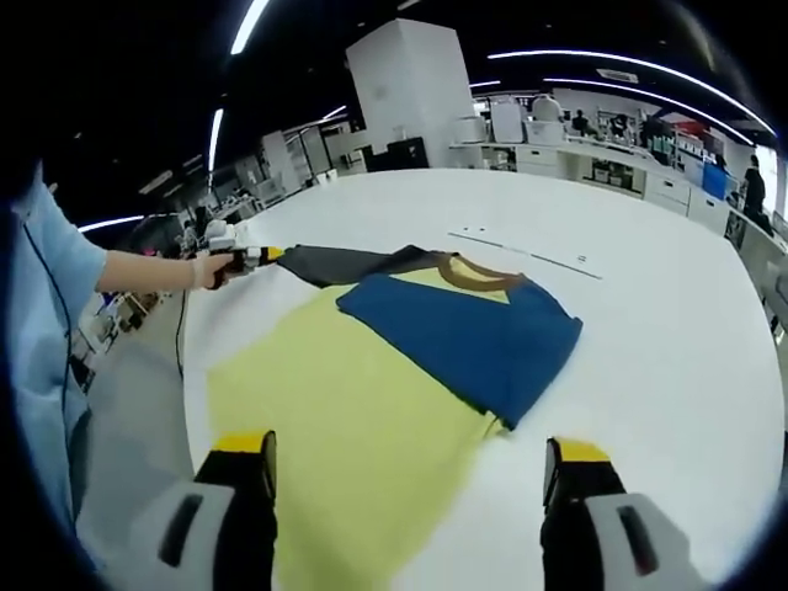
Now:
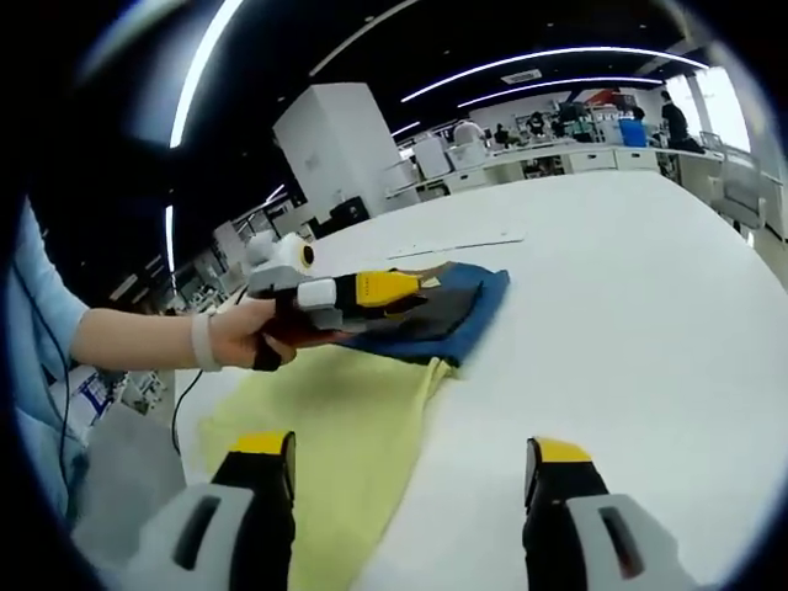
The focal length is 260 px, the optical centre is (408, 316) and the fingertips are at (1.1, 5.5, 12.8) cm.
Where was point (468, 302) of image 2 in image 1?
[537, 346]
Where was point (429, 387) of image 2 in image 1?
[477, 441]
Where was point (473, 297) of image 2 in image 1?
[543, 341]
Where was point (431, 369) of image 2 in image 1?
[486, 425]
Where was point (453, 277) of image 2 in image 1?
[524, 300]
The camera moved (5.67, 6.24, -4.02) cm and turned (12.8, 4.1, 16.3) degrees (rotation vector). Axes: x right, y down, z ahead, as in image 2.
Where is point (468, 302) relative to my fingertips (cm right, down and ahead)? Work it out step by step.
Match in image 1: (537, 346)
Lens distortion: small
Without the rotation = (537, 346) rotated by (-12.8, -4.1, -16.3) degrees = (530, 369)
Parallax in y = 369 - 302 = 67 px
Pixels from centre = 369 - 316 = 53 px
Depth = (focal length * move down - pixels from centre * move ahead) / parallax = (260 * 6.24 - 53 * (-4.02)) / 67 = (1622.4 - (-213.06)) / 67 = 1835.46 / 67 = 27.4 cm
Right of the camera = (x - centre x) * depth / focal length = (468 - 408) * 27.4 / 260 = 6.3 cm
Down from the camera = (y - centre y) * depth / focal length = (302 - 316) * 27.4 / 260 = -1.5 cm
From the fingertips = (right, down, depth) - fingertips = (6.3, -1.5, 27.4) - (1.1, 5.5, 12.8) = (5.2, -7.0, 14.6) cm
Between the fingers? no
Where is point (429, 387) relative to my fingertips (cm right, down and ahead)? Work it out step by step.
Match in image 1: (477, 441)
Lens distortion: too large to triangulate
Depth: about 20.5 cm
Right of the camera: about 1.7 cm
Down from the camera: about 5.8 cm
From the fingertips = (right, down, depth) - fingertips = (1.7, 5.8, 20.5) - (1.1, 5.5, 12.8) = (0.6, 0.3, 7.7) cm
Between the fingers? no
